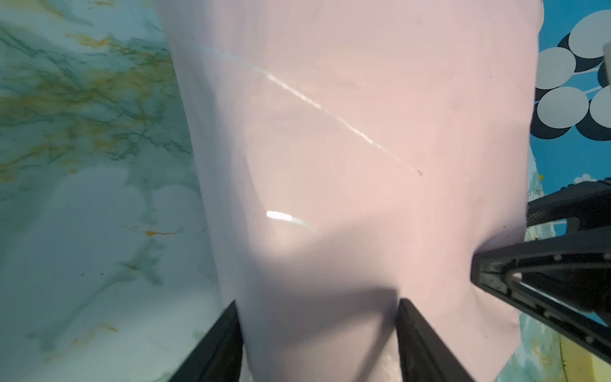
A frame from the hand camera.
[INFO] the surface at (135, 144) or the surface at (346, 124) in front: The surface at (346, 124).
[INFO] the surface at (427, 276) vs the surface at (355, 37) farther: The surface at (427, 276).
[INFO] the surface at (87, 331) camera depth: 4.8 in.
